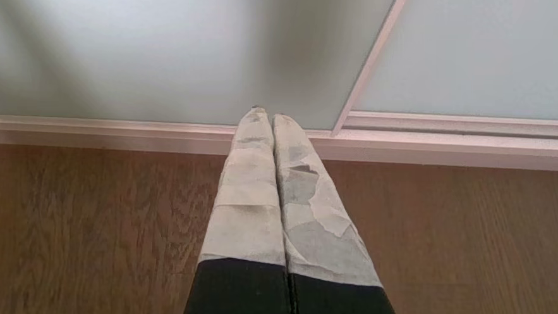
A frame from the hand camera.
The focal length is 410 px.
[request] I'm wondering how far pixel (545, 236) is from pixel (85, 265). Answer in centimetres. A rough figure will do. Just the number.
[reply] 82
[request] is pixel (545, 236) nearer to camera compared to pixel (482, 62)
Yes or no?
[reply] no
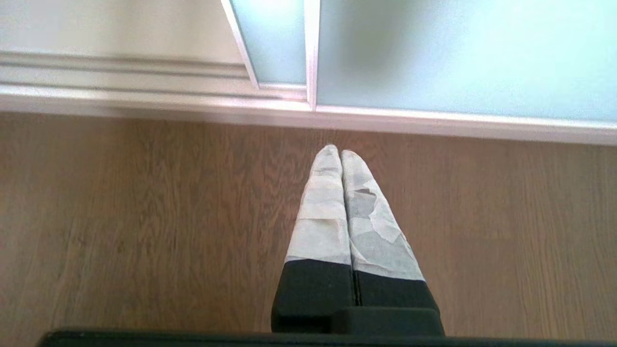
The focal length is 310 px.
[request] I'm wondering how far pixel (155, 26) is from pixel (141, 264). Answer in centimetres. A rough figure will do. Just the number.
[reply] 49
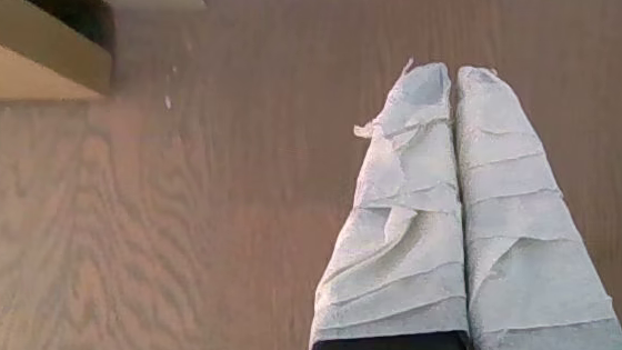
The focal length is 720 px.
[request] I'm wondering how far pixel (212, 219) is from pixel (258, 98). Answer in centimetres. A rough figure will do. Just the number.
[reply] 12
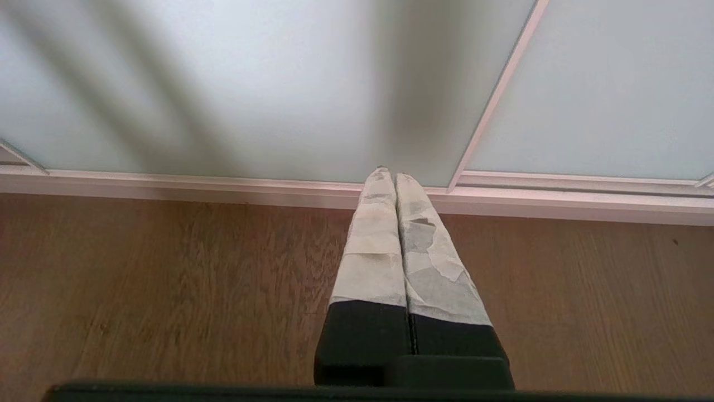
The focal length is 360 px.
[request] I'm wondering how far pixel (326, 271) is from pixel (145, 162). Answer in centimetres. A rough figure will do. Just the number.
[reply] 41
